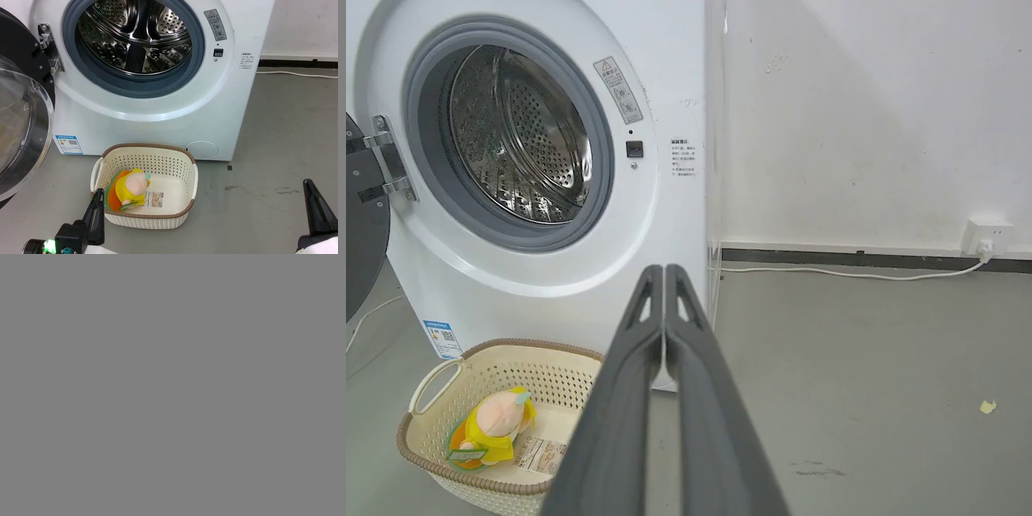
### The wall at pixel (878, 108) — depth?
approximately 869 millimeters

### What's the distance to the white plug socket at pixel (986, 238) from the camera position?
approximately 951 millimeters

### Please report the distance between the lens and the spot at (924, 33).
approximately 779 millimeters

### Report the depth value at the spot at (614, 63).
approximately 413 millimeters

